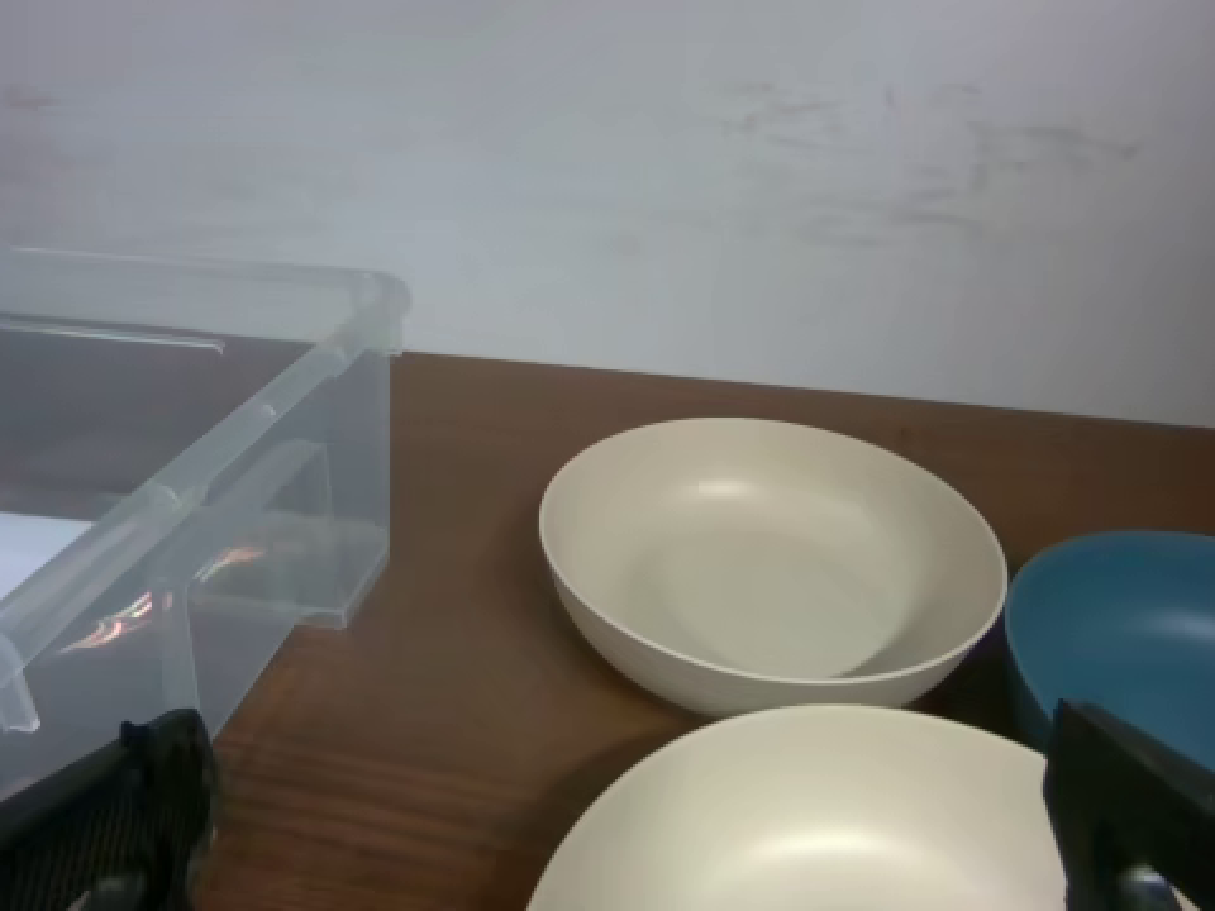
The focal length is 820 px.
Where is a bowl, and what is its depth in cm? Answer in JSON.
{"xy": [778, 568], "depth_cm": 41.2}
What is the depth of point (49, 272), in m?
0.38
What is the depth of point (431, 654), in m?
0.35
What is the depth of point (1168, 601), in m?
0.38
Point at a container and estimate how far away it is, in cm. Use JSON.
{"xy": [97, 418], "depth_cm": 41.3}
